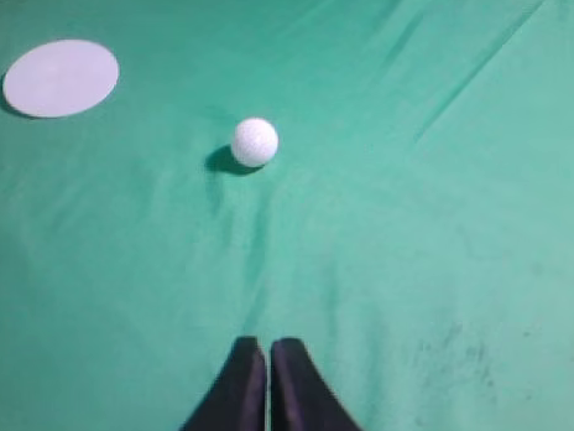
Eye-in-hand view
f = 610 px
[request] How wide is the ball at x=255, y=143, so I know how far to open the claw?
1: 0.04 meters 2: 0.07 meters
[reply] 1
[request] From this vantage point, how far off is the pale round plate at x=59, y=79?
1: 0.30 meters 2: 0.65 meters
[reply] 2
